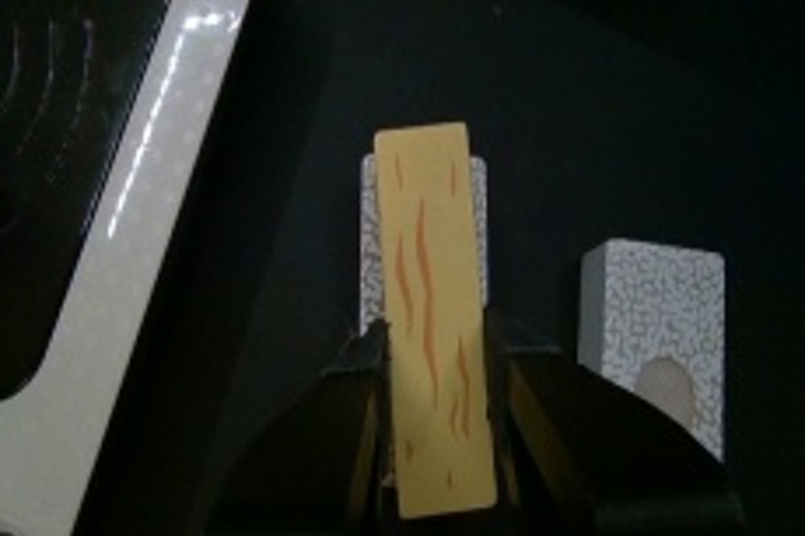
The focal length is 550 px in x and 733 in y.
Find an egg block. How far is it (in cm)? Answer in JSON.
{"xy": [435, 306], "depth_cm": 13.5}
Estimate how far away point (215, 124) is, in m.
0.151
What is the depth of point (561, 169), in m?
0.174
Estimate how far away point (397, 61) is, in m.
0.178
